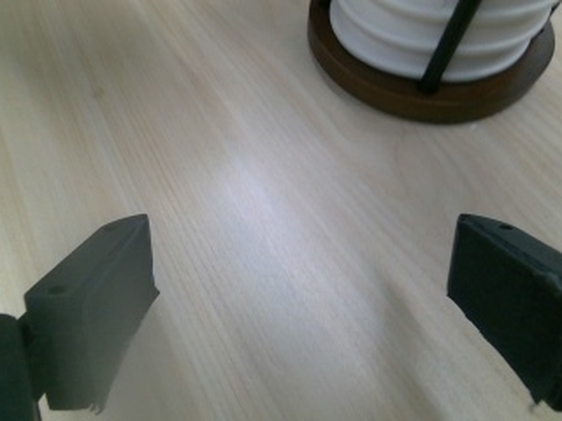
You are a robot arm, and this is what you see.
Operator: Estimate the distance from the camera to the spot at pixel column 253, row 260. In millimetres, please. Answer in a sentence.
Robot: In this image, the depth of the spot at pixel column 253, row 260 is roughly 135 millimeters.
Operator: Between the spot at pixel column 336, row 55 and the spot at pixel column 496, row 232, which is further from where the shot was taken? Answer in a sentence.
Robot: Comparing how far the spot at pixel column 496, row 232 and the spot at pixel column 336, row 55 are from the camera, the farther is the spot at pixel column 336, row 55.
Operator: Estimate the distance that separates the spot at pixel column 336, row 55 and the spot at pixel column 253, row 260. In millimetres, please. Answer in a sentence.
Robot: The 3D distance between the spot at pixel column 336, row 55 and the spot at pixel column 253, row 260 comes to 93 millimeters.
Operator: In this picture, how far from the camera is the spot at pixel column 432, row 251 (millimetres)? Answer in a sentence.
Robot: From the viewpoint of this photo, the spot at pixel column 432, row 251 is 138 millimeters away.
